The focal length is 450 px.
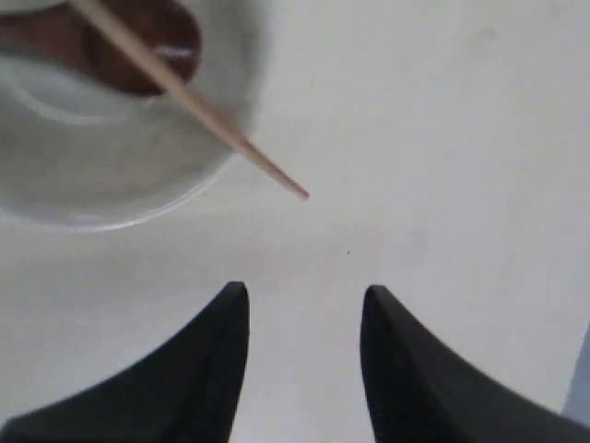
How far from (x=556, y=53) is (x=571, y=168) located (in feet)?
0.377

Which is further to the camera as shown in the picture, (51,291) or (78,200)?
(51,291)

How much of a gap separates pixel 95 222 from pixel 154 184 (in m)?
0.027

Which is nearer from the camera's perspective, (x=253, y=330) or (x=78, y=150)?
(x=78, y=150)

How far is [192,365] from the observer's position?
0.075 m

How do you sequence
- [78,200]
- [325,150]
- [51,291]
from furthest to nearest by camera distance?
[325,150], [51,291], [78,200]

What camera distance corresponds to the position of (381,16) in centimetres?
24.9

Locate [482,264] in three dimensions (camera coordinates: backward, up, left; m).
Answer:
(-0.388, -0.052, -0.160)

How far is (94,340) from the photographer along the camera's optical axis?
9.66 inches

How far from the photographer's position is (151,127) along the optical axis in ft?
0.694

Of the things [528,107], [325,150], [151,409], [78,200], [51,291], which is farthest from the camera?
[528,107]

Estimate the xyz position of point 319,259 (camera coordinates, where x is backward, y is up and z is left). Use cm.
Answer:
(-29.9, -3.7, -1.7)

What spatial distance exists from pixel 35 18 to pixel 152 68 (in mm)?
41

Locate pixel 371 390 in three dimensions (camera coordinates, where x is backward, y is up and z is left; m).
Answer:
(-0.107, -0.044, -0.018)

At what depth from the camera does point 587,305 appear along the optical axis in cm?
51.0

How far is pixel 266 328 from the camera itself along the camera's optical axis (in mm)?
299

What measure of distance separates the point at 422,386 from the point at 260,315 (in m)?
0.229

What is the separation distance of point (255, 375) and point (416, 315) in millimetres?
142

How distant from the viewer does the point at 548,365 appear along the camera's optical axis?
52.1 cm

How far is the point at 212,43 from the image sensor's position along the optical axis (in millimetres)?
201

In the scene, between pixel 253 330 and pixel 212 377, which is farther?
pixel 253 330

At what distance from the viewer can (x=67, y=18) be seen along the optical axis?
157mm

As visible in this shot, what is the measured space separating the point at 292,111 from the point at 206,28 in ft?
0.216
